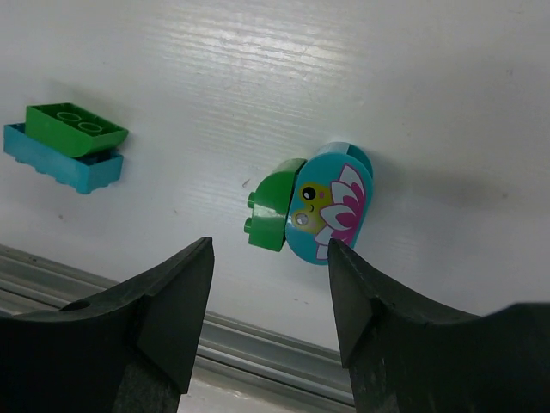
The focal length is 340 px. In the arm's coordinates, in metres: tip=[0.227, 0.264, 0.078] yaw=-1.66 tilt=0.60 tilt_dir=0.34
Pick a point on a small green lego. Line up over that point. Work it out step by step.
Small green lego: at (275, 207)
Where the gripper would land: (289, 220)
Gap right in the picture ≈ -0.008 m
Gap up in the picture ≈ 0.007 m
Picture right, in the arm's axes = (cos(yaw), sin(yaw)) = (cos(-1.66), sin(-1.66)) = (-0.089, -0.996)
Picture up, in the arm's axes = (-sin(yaw), cos(yaw)) = (0.996, -0.089)
Move = gap right × picture right + gap up × picture up = -0.008 × (-0.089, -0.996) + 0.007 × (0.996, -0.089) = (0.008, 0.007) m
Goal = tip + move = (0.227, 0.264) + (0.008, 0.007) = (0.235, 0.271) m
Distance to move = √(0.008² + 0.007²) = 0.011 m
Lined up before the move (within 0.02 m)? 0.011 < 0.02, so yes
